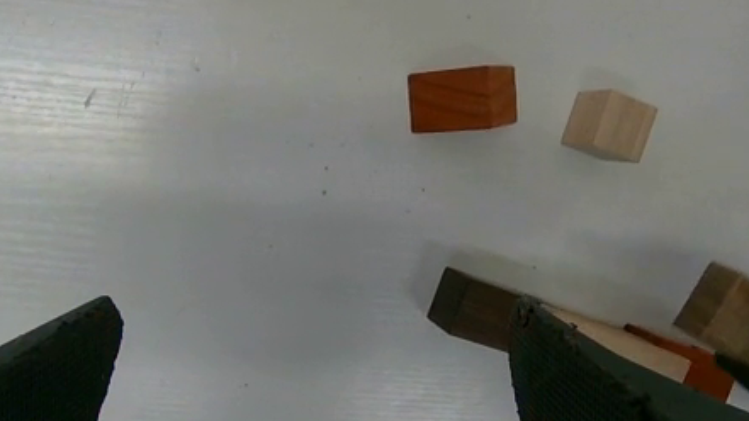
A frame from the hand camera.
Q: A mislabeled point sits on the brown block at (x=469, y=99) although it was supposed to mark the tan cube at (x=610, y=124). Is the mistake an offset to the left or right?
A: left
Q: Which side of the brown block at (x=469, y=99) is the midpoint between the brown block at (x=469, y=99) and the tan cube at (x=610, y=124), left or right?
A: right
